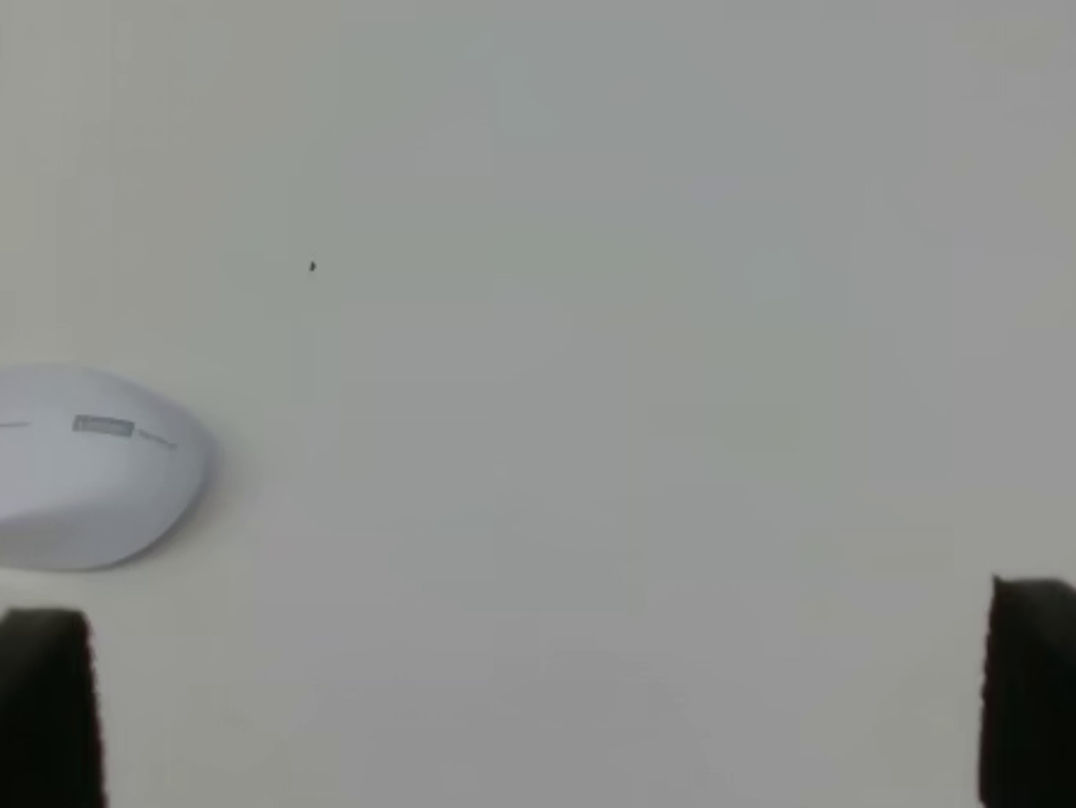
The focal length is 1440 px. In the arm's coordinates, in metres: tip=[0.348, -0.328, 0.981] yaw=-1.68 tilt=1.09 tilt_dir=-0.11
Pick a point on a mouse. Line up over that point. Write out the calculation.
Mouse: at (41, 468)
Spot straight below the gripper: below the image
Gap right in the image ~ -0.123 m
Gap up in the image ~ 0.159 m
Image right, in the arm's axes = (cos(yaw), sin(yaw)) = (cos(-1.68), sin(-1.68)) = (-0.109, -0.994)
Image up, in the arm's axes = (-sin(yaw), cos(yaw)) = (0.994, -0.109)
Move = gap right * image right + gap up * image up = -0.123 * (-0.109, -0.994) + 0.159 * (0.994, -0.109) = (0.171, 0.105) m
Goal = tip + move = (0.348, -0.328) + (0.171, 0.105) = (0.519, -0.223) m
Length of the move = sqrt(0.171**2 + 0.105**2) = 0.201 m
Lined up before moving (within 0.02 m)? 0.201 >= 0.02, so no
